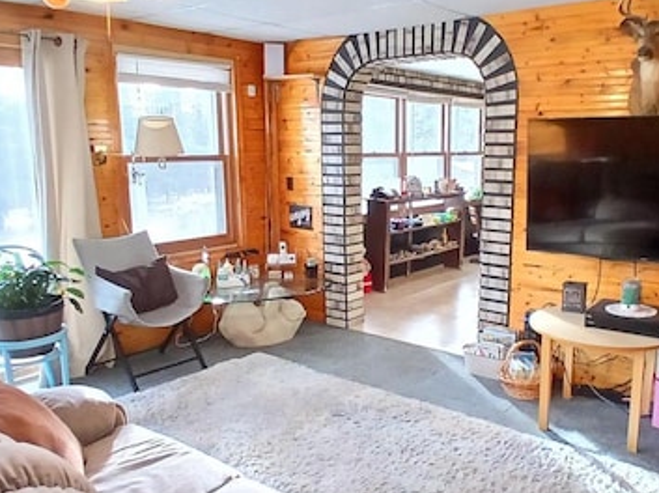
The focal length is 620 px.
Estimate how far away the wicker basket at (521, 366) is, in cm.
351.2
